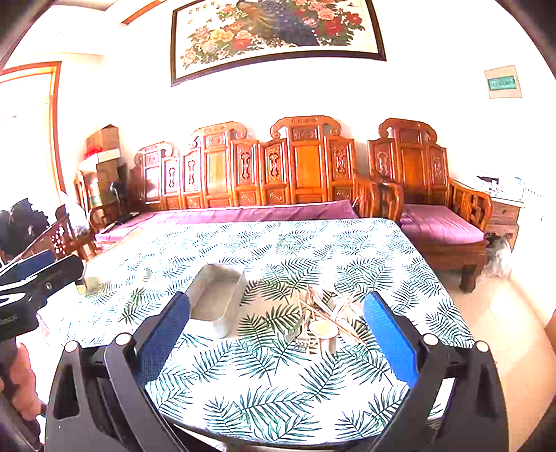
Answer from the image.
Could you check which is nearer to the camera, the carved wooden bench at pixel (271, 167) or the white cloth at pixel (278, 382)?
the white cloth

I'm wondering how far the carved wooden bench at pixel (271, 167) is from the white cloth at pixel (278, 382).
approx. 1.4 m

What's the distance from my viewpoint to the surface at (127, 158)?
approx. 1.8 m

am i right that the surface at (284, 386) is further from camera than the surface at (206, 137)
no

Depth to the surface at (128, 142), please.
approx. 1.7 m

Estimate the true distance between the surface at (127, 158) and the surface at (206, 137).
approx. 1.0 m

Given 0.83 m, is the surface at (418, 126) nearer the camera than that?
no

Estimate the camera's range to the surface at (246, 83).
approx. 1.4 m

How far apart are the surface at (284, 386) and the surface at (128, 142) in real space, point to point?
approx. 2.4 m

